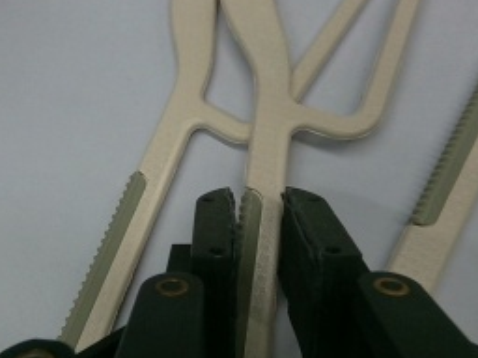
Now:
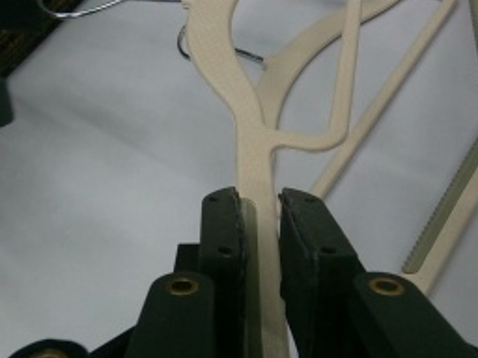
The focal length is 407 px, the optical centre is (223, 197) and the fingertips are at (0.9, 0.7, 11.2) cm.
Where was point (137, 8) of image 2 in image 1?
out of view
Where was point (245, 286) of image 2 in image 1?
[236, 286]
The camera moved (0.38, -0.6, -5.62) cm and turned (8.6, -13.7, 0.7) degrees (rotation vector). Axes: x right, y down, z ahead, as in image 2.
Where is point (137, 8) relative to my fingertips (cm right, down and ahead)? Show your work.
In image 1: out of view, so can't triangulate
Estimated depth ≈ 30.9 cm
Right of the camera = (x - centre x) · depth / focal length = (137 - 223) · 30.9 / 407 = -6.5 cm
Down from the camera = (y - centre y) · depth / focal length = (8 - 197) · 30.9 / 407 = -14.3 cm
From the fingertips = (right, down, depth) - fingertips = (-6.5, -14.3, 30.9) - (0.9, 0.7, 11.2) = (-7.4, -15.0, 19.7) cm
If I closed now, would that point be between the fingertips? no
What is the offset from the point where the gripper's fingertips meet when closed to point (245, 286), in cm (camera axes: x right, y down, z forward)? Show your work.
In image 1: (236, 286)
Lens distortion: small
With the camera's turn undone = (236, 286) rotated by (-8.6, 13.7, -0.7) degrees = (341, 357)
Shift in x = 341 - 245 = 96 px
Pixels from centre = 341 - 223 = 118 px
Depth = (focal length · move right - pixels from centre · move ahead) / shift = (407 · 0.38 - 118 · (-5.62)) / 96 = (154.66 - (-663.16)) / 96 = 817.82 / 96 = 8.5 cm
Right of the camera = (x - centre x) · depth / focal length = (245 - 223) · 8.5 / 407 = 0.5 cm
Down from the camera = (y - centre y) · depth / focal length = (286 - 197) · 8.5 / 407 = 1.9 cm
From the fingertips = (right, down, depth) - fingertips = (0.5, 1.9, 8.5) - (0.9, 0.7, 11.2) = (-0.4, 1.2, -2.7) cm
If I closed now, would that point be between the fingertips? maybe
